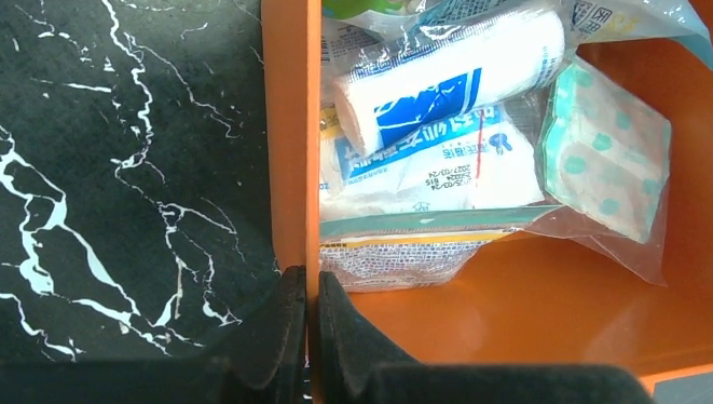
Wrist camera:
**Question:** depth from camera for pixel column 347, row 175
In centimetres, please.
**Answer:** About 16.6 centimetres.

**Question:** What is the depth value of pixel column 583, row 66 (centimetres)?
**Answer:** About 20.3 centimetres.

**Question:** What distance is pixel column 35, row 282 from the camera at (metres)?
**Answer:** About 0.215 metres.

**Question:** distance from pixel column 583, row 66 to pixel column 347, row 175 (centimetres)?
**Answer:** About 11.4 centimetres.

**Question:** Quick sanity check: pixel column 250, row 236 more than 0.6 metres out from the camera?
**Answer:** No.

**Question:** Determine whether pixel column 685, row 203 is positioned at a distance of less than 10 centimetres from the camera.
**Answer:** No.

